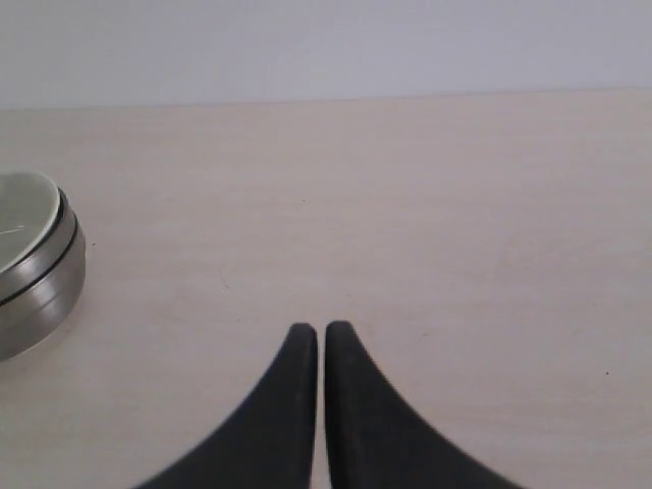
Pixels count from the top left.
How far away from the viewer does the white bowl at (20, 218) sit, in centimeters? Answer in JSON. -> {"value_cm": 36.7}
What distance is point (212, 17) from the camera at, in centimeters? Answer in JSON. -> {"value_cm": 61.8}
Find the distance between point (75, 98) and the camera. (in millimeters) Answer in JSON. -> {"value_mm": 690}
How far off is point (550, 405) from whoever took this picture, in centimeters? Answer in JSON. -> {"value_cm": 29.3}
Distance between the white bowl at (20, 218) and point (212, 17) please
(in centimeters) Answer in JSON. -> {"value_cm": 36.2}
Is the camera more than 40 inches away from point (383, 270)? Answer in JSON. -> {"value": false}
